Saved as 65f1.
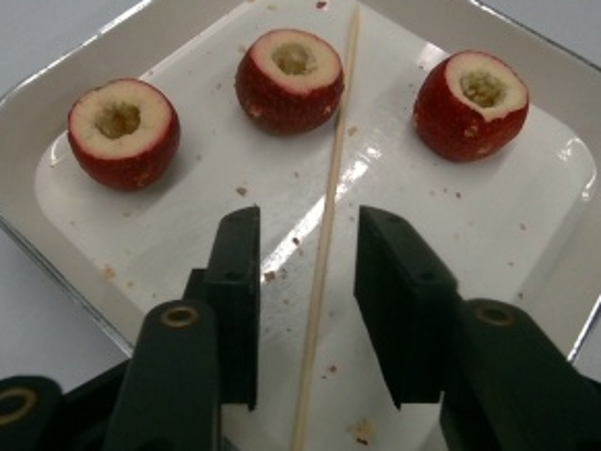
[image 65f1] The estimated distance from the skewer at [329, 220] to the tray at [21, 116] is 9.0 centimeters.
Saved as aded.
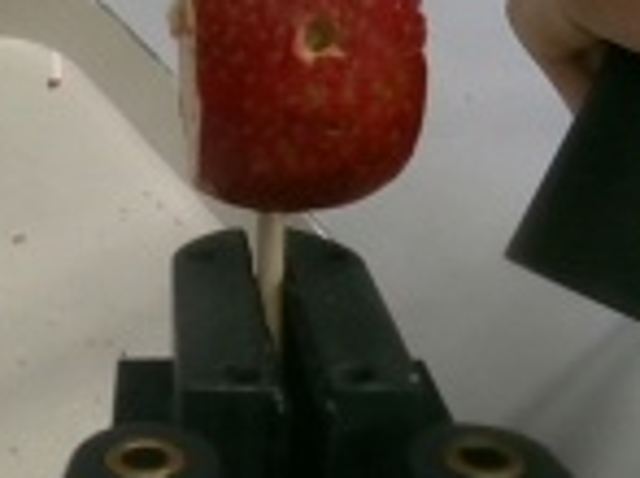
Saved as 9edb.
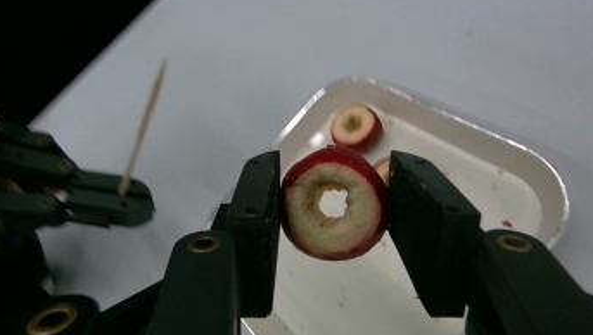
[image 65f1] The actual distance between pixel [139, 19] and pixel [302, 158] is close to 6.7 centimeters.
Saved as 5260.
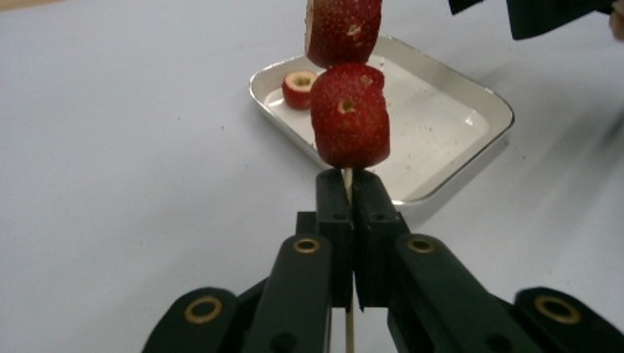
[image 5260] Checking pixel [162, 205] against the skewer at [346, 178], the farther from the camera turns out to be pixel [162, 205].
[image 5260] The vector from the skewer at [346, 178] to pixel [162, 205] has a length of 12.7 centimeters.
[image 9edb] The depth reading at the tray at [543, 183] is 16.3 centimeters.
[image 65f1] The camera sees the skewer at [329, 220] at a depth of 12.7 centimeters.
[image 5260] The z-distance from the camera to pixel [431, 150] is 21.6 centimeters.
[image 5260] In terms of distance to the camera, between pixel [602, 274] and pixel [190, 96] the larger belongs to pixel [190, 96].
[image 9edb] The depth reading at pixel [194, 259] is 6.5 centimeters.
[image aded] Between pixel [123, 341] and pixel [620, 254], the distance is 10.8 centimeters.
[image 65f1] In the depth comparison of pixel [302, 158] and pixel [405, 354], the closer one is pixel [405, 354].
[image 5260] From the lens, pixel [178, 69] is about 26.1 centimeters away.
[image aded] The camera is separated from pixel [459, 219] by 29.4 centimeters.
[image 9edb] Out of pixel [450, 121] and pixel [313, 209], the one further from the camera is pixel [450, 121].
